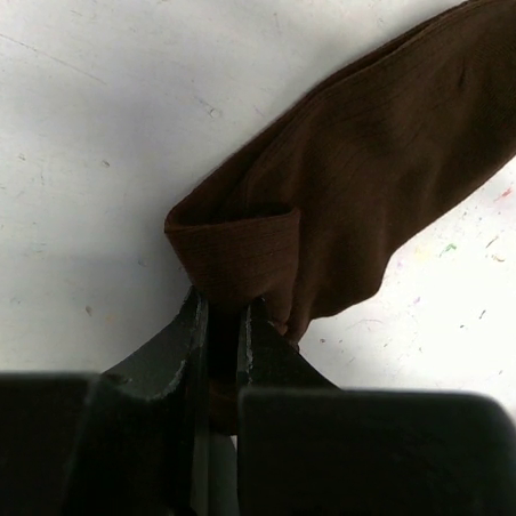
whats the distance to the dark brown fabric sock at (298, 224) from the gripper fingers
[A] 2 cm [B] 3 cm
[B]
